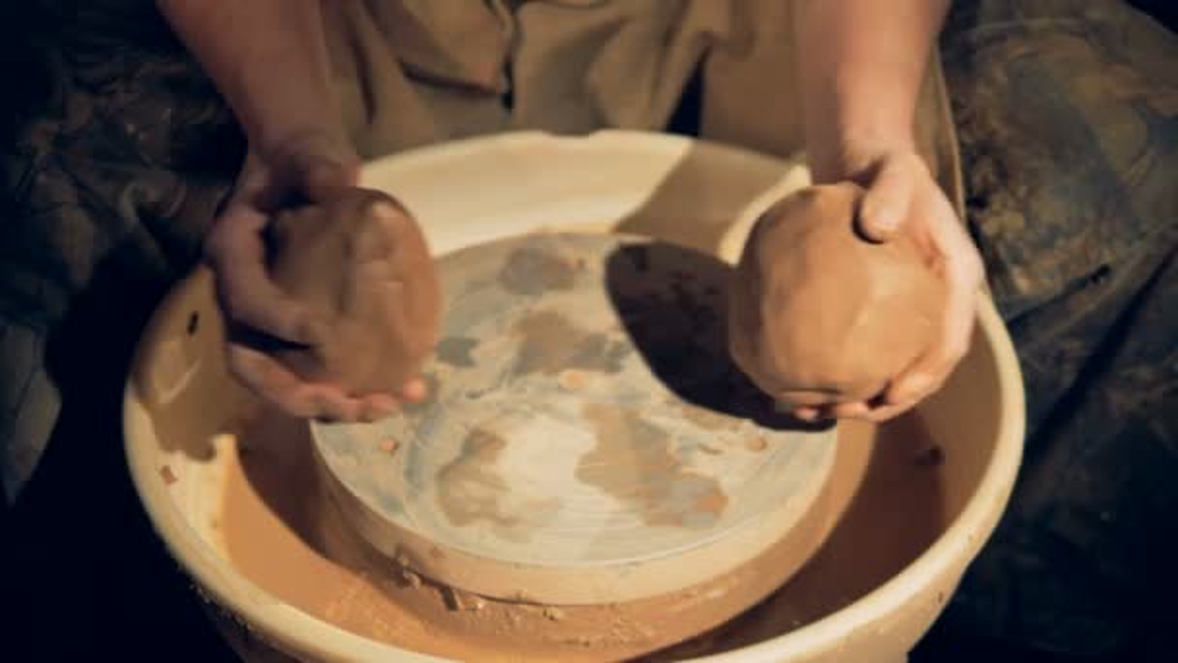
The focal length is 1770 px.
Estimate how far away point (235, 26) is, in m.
0.988
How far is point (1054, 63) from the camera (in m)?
1.127
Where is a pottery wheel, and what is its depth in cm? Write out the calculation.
Location: (578, 433)
Edges: (318, 456), (830, 433)
Size in pixels = √((830 - 318)² + (456 - 433)²) = 513 px
Real size ≈ 28.9 cm
Depth = focal length · real size / size in pixels = 1770 · 28.9 / 513 = 99.7 cm
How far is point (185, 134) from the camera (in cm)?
113.3
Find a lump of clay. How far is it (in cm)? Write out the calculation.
Location: (828, 303)
Edges: (781, 202), (872, 396)
Size in pixels = √((872 - 781)² + (396 - 202)²) = 214 px
Real size ≈ 11.0 cm
Depth = focal length · real size / size in pixels = 1770 · 11.0 / 214 = 91.0 cm
